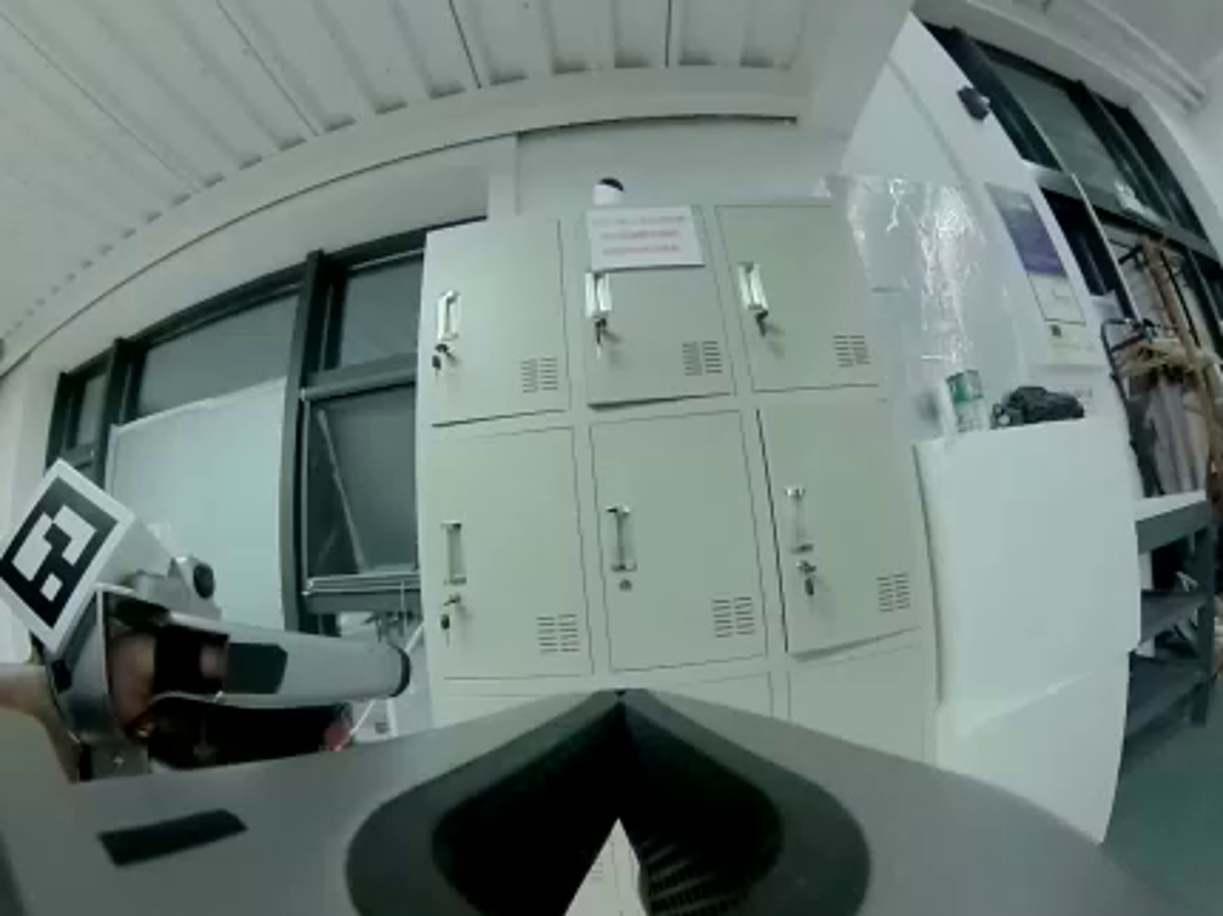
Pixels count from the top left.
Judging by eye, the lockers are 71 cm from the camera.
The true width of the lockers is 26 cm.
The real-world length of the lockers comes to approximately 42 cm.
